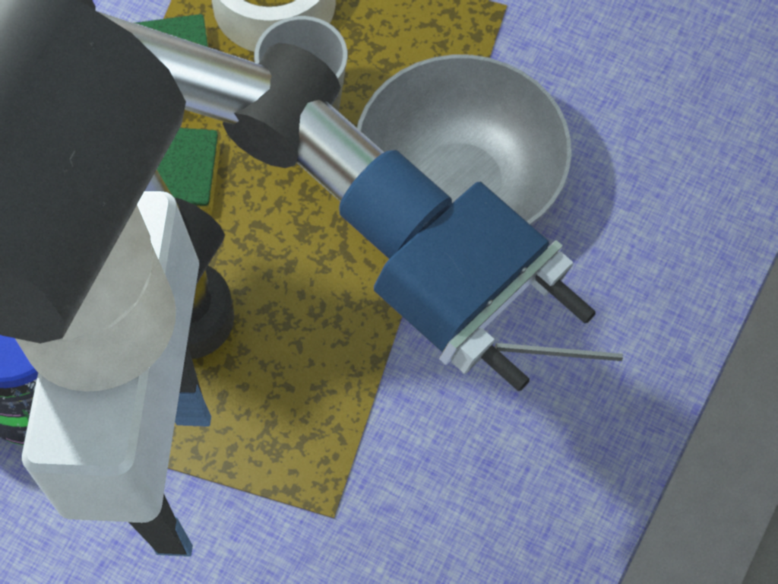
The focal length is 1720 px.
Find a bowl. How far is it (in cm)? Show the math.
Location: (475, 129)
Endpoints: (400, 71), (560, 190)
Size in pixels = √((560 - 400)² + (190 - 71)²) = 199 px
True size ≈ 15.4 cm
Depth = focal length · true size / size in pixels = 1720 · 15.4 / 199 = 133.1 cm
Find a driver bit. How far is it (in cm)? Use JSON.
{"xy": [558, 352], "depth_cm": 101.3}
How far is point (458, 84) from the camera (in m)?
1.340
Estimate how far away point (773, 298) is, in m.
2.196
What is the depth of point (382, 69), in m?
1.380
